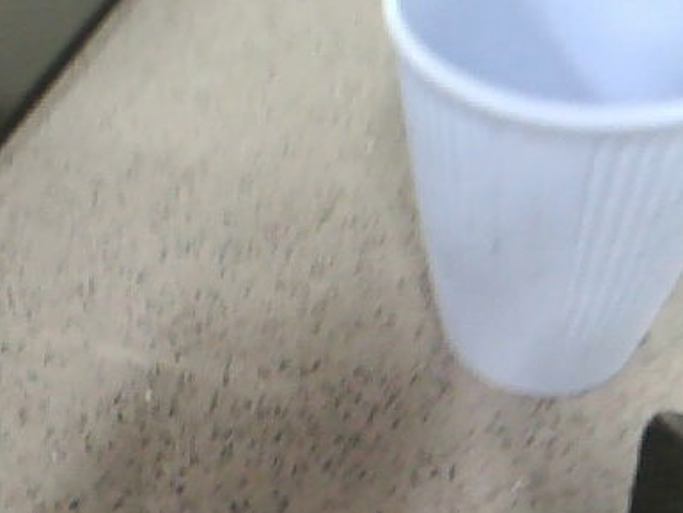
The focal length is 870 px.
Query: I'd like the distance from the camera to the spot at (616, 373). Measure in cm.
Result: 23.9
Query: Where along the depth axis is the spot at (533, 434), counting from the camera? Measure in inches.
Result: 9.0
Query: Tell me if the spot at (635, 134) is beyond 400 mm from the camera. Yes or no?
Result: no
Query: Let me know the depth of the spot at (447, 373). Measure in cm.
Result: 24.2
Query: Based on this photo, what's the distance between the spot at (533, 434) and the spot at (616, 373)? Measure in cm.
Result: 3.0
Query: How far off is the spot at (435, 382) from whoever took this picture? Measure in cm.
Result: 24.0
